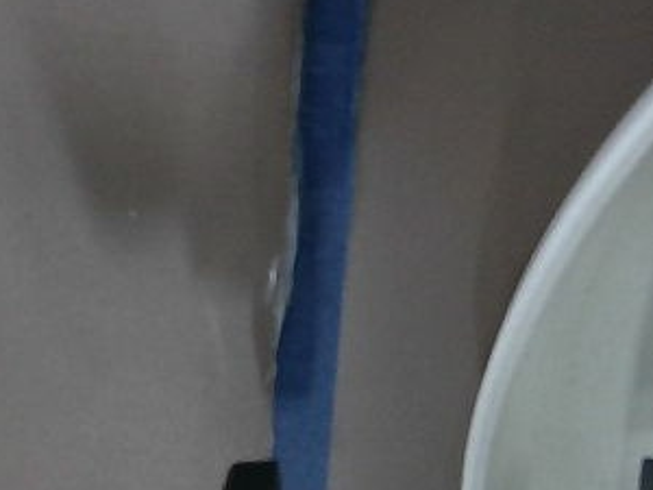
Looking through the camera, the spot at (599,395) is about 17 cm away.
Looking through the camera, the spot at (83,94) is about 14 cm away.
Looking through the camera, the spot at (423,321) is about 16 cm away.
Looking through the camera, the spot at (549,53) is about 14 cm away.
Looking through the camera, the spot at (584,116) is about 14 cm away.
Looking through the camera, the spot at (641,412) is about 17 cm away.
